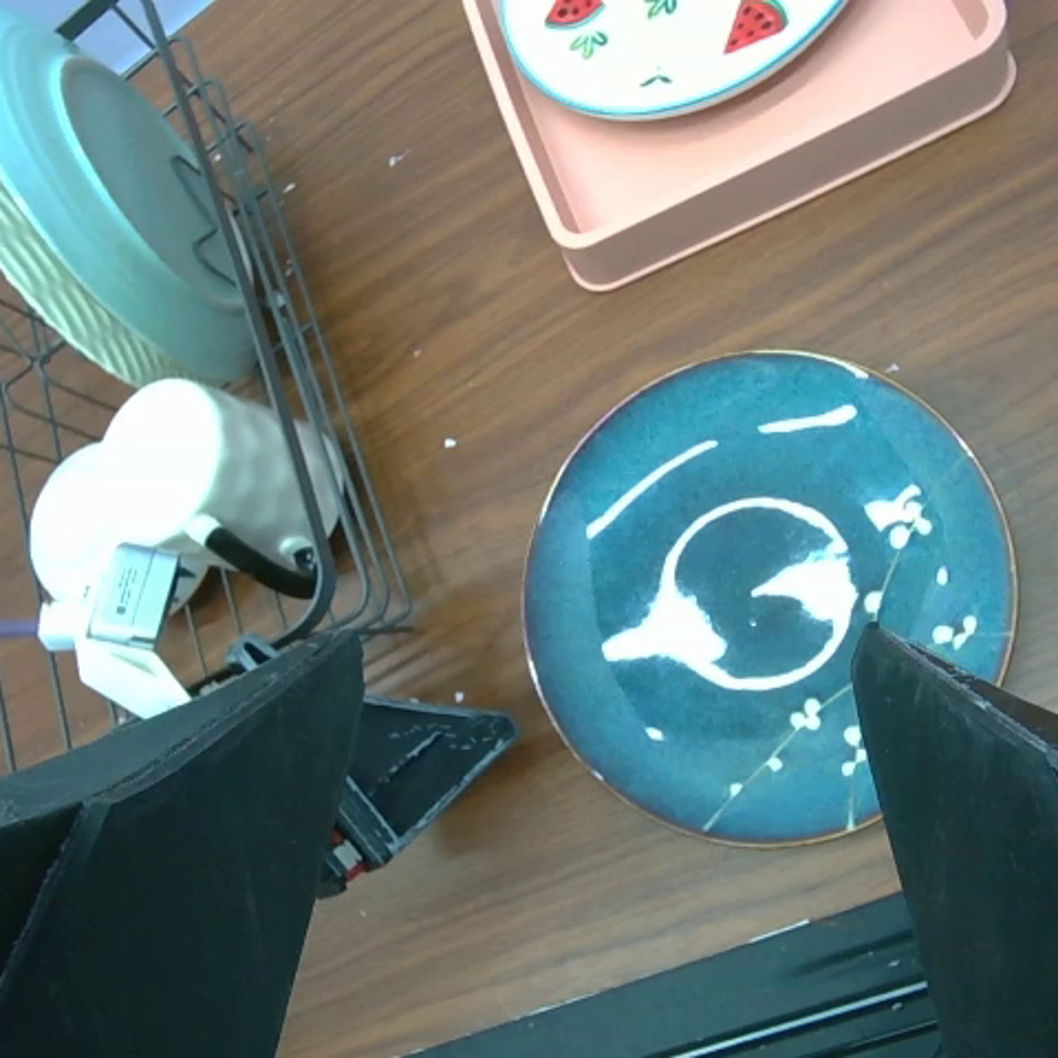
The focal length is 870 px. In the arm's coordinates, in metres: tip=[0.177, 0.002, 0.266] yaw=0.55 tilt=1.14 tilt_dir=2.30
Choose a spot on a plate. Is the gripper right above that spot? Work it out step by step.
Plate: pixel (763, 505)
Going straight down, the gripper lands at: (824, 707)
Offset right in the image ≈ -0.022 m
Offset up in the image ≈ 0.091 m
Image right, in the arm's axes = (cos(yaw), sin(yaw)) = (cos(0.55), sin(0.55)) = (0.853, 0.523)
Image up, in the arm's axes = (-sin(yaw), cos(yaw)) = (-0.523, 0.853)
Move = offset right * image right + offset up * image up = -0.022 * (0.853, 0.523) + 0.091 * (-0.523, 0.853) = (-0.066, 0.066) m
New position = tip + move = (0.177, 0.002) + (-0.066, 0.066) = (0.111, 0.068) m
Length of the move = sqrt((-0.066)^2 + 0.066^2) = 0.093 m
Lined up (within 0.02 m)? 0.093 >= 0.02, so no
